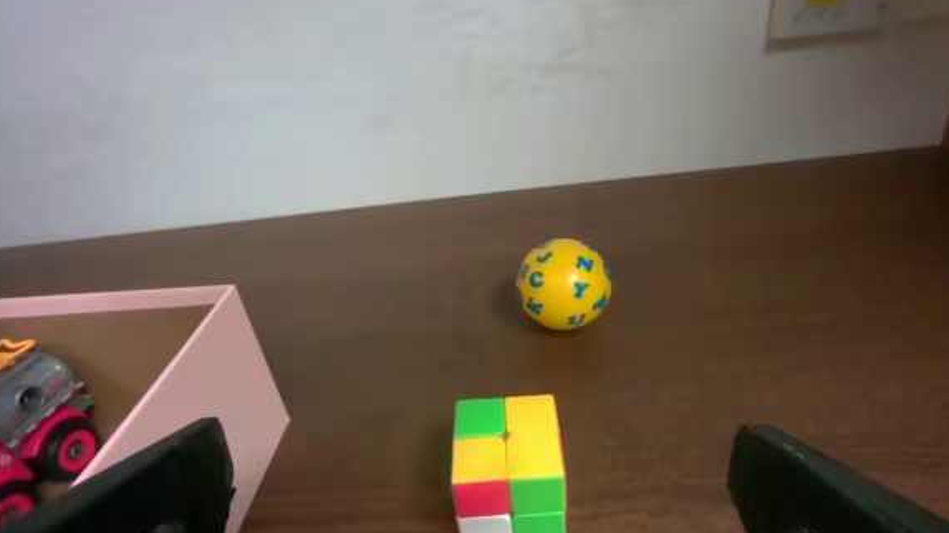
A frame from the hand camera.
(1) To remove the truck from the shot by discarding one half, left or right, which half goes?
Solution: left
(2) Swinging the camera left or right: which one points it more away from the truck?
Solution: right
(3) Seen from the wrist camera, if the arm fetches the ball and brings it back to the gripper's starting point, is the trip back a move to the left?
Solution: yes
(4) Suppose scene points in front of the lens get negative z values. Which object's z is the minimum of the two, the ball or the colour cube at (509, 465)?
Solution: the ball
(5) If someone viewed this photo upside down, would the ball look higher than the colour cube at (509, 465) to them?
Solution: no
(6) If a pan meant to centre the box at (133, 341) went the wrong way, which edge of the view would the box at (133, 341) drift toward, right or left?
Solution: left
